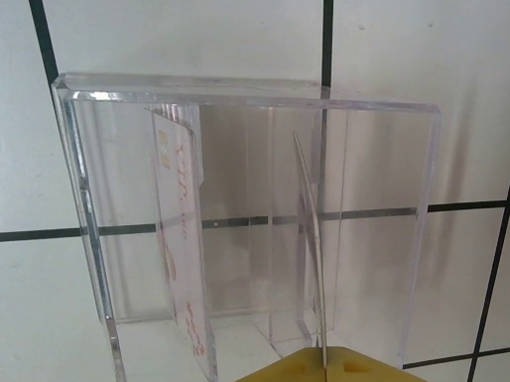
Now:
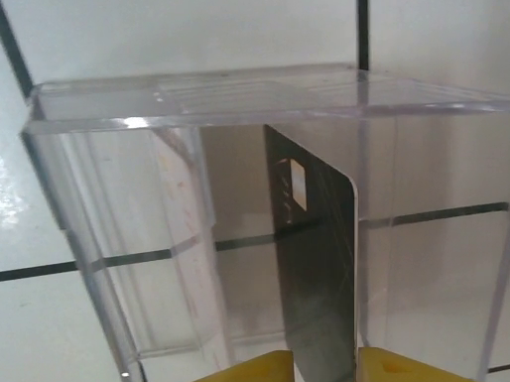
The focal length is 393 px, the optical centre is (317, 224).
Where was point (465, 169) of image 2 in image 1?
[406, 176]
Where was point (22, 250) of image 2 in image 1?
[22, 214]
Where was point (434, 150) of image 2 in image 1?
[380, 158]
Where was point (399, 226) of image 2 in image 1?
[350, 220]
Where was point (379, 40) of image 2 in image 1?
[339, 66]
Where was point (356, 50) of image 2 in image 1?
[321, 71]
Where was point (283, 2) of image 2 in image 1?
[266, 29]
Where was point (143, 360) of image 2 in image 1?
[117, 326]
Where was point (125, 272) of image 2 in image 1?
[112, 242]
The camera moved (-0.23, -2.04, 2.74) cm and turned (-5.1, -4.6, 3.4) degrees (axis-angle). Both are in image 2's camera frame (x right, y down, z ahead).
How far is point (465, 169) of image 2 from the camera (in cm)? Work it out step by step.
In image 1: (406, 176)
Lens distortion: small
Corrected for the turn = (406, 176) rotated by (5.1, 4.6, -3.4) degrees = (437, 132)
Disparity in y = 132 - 169 = -37 px
Pixels from centre = 132 - 224 = -92 px
Depth = (focal length · move down - pixels from centre · move ahead) / disparity = (393 · (-2.04) - (-92) · 2.74) / (-37) = (-801.72 - (-252.08)) / (-37) = -549.64 / (-37) = 14.9 cm
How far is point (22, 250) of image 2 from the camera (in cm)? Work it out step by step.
In image 1: (22, 214)
Lens distortion: small
Corrected for the turn = (22, 214) rotated by (5.1, 4.6, -3.4) degrees = (66, 196)
Disparity in y = 196 - 250 = -54 px
Pixels from centre = 196 - 224 = -28 px
Depth = (focal length · move down - pixels from centre · move ahead) / disparity = (393 · (-2.04) - (-28) · 2.74) / (-54) = (-801.72 - (-76.72)) / (-54) = -725 / (-54) = 13.4 cm
